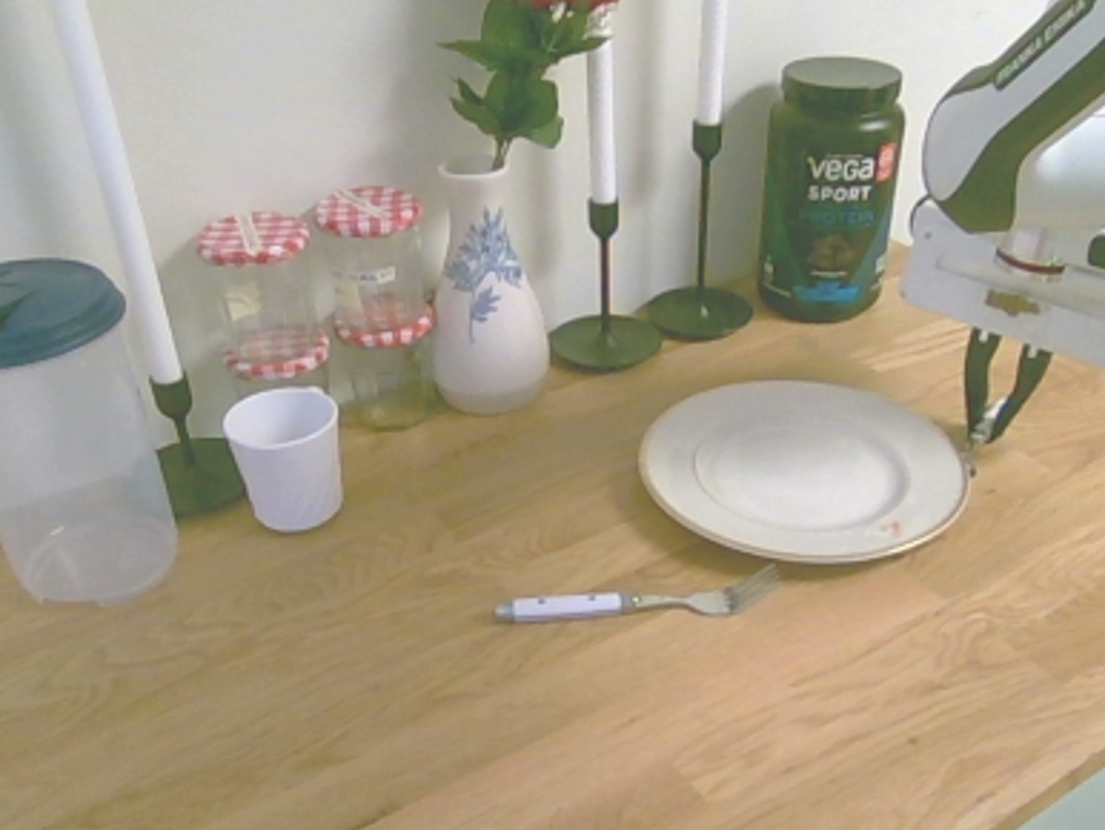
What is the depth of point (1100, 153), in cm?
66.8
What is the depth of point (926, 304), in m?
0.910
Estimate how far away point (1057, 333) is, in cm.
85.0
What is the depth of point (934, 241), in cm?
87.9
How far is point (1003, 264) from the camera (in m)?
0.841
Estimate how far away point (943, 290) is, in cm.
89.4
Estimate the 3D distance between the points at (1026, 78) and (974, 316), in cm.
29.2
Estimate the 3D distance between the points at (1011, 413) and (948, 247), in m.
0.147
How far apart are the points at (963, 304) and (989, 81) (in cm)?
26.2
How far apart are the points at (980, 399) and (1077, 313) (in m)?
0.116
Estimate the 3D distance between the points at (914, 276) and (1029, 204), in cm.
22.0
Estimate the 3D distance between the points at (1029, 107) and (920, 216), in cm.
28.3
